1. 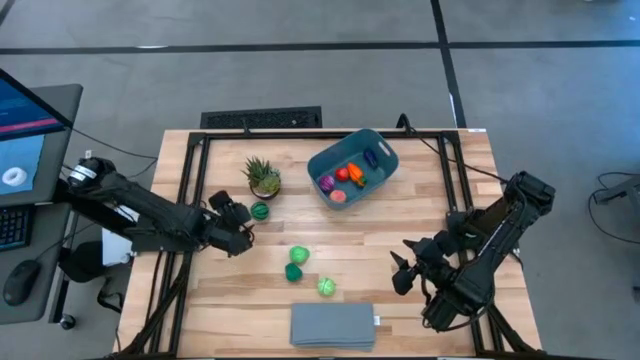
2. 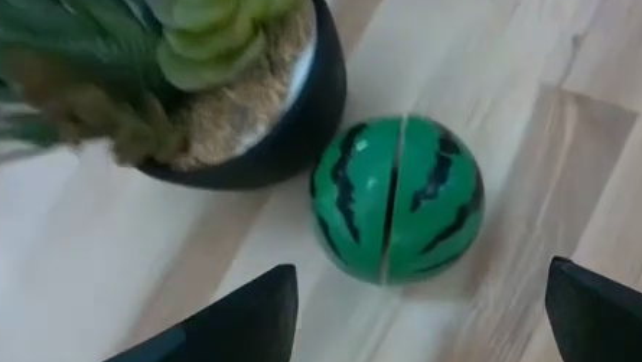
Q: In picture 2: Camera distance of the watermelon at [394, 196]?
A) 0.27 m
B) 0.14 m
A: B)
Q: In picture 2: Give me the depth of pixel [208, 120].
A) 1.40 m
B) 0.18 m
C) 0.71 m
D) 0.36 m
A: B)
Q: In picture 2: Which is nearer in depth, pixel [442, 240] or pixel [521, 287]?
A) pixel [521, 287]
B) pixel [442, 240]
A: B)
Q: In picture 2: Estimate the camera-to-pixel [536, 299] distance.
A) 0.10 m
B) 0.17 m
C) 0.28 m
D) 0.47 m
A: B)
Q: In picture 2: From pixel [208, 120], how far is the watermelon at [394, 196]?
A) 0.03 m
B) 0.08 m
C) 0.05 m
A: B)
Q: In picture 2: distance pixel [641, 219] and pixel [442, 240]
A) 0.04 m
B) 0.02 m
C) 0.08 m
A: C)
